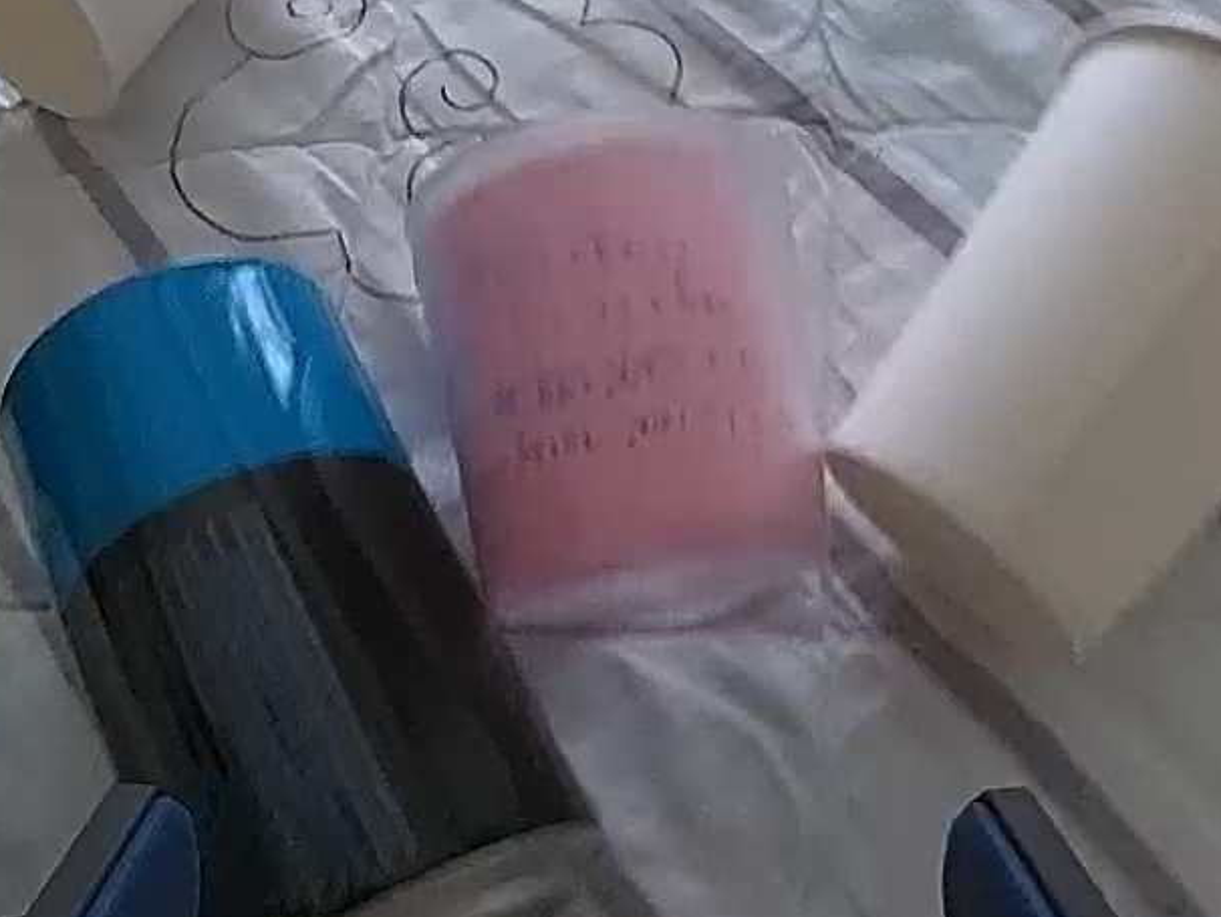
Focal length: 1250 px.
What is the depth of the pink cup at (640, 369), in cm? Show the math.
Physical span ≈ 5.8 cm
Endpoints: (443, 388), (823, 352)
Apparent span = √((823 - 443)² + (388 - 352)²) = 382 px
Distance = focal length × physical span / apparent span = 1250 × 5.8 / 382 = 19.0 cm
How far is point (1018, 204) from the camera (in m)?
0.18
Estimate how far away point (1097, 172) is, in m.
0.17
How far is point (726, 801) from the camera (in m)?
0.20
